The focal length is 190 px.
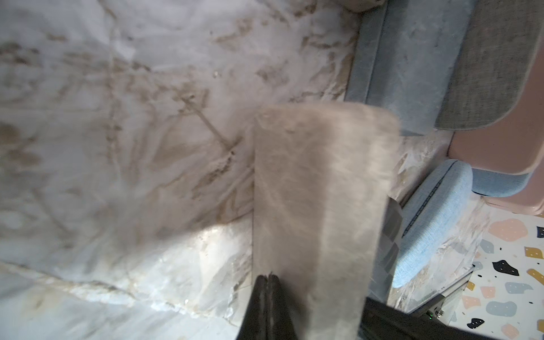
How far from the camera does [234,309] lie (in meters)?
0.139

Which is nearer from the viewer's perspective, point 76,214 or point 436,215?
point 76,214

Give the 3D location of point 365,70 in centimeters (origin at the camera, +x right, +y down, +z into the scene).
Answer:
(6.2, -6.4, 12.2)

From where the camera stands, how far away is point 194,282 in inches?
4.64

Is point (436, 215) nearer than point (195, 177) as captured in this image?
No

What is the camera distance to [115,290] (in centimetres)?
9.7

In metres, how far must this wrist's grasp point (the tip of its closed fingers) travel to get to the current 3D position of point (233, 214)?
0.043

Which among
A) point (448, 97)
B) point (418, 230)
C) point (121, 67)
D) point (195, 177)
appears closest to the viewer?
point (121, 67)

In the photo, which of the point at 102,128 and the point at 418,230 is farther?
the point at 418,230

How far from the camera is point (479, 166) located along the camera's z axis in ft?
0.722

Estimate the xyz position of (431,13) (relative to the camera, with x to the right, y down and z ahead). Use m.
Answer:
(0.091, -0.085, 0.107)

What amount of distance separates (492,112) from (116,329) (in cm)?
27.2

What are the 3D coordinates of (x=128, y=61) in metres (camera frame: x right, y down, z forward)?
(-0.057, -0.044, 0.077)

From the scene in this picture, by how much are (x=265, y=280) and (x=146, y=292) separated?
7.0 cm

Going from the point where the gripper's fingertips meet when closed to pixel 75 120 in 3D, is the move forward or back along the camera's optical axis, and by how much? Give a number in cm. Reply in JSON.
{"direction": "back", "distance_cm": 2.1}

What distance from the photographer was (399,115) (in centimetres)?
11.8

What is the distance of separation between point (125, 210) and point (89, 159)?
25mm

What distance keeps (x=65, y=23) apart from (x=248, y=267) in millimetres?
142

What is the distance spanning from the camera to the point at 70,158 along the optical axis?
7.6 cm

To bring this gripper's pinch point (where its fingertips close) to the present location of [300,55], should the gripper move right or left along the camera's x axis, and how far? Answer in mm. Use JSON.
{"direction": "right", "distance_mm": 19}

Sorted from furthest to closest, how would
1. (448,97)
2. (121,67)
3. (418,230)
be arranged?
(418,230), (448,97), (121,67)

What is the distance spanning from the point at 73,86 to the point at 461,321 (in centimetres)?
89.8

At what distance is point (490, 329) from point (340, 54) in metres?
0.805

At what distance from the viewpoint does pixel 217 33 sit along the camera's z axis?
0.294 feet

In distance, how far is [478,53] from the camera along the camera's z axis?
0.430 ft

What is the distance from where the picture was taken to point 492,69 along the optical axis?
0.424 ft

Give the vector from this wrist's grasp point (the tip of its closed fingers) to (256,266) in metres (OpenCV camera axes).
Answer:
(-0.008, 0.004, 0.029)
